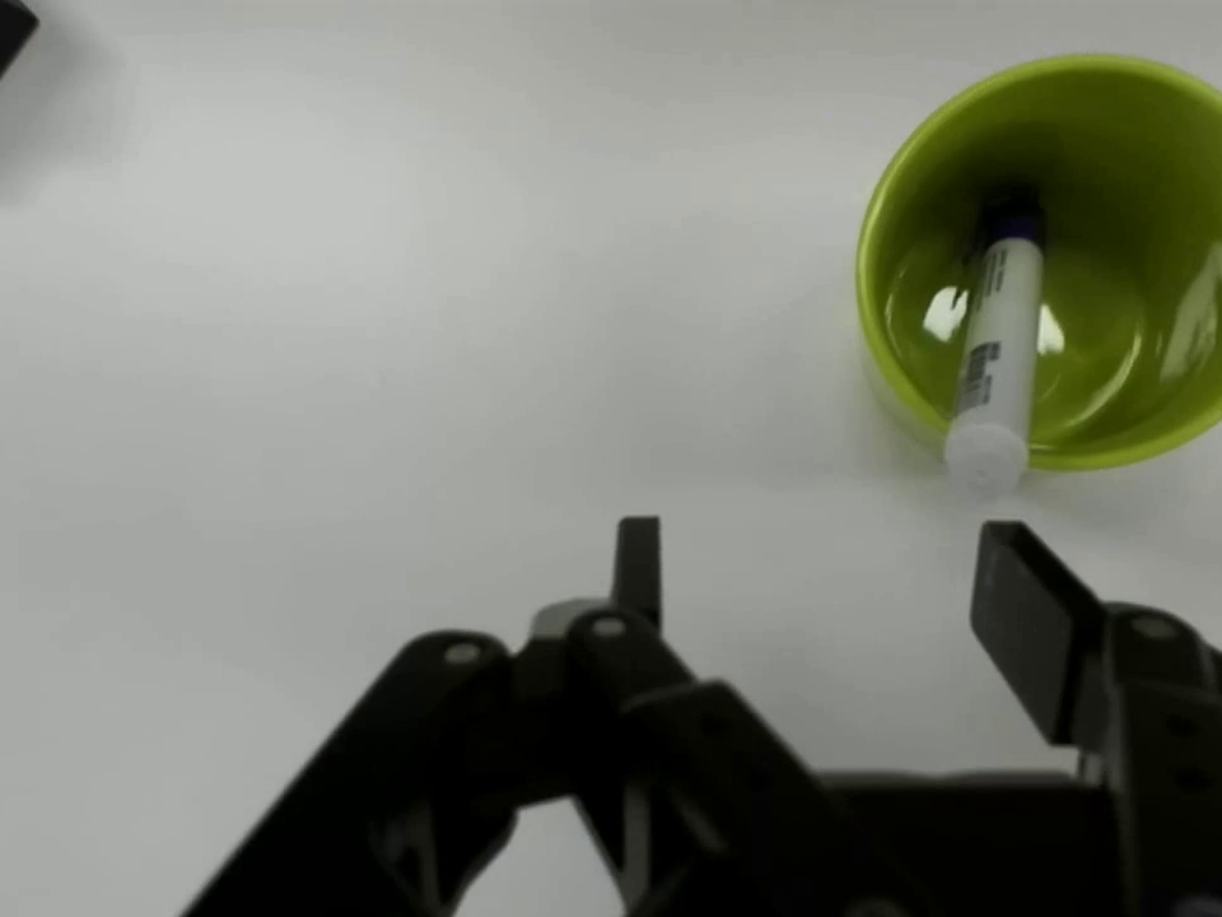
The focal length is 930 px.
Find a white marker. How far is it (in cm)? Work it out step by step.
Location: (1002, 325)
Endpoints: (966, 335), (1038, 342)
Size in the image = √((1038 - 966)² + (342 - 335)²) = 72 px
True size ≈ 1.4 cm
Distance = focal length × true size / size in the image = 930 × 1.4 / 72 = 18.1 cm
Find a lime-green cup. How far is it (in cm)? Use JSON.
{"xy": [1190, 167], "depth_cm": 20.3}
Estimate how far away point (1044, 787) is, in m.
0.096
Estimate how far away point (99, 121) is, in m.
0.359
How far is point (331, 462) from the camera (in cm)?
33.3
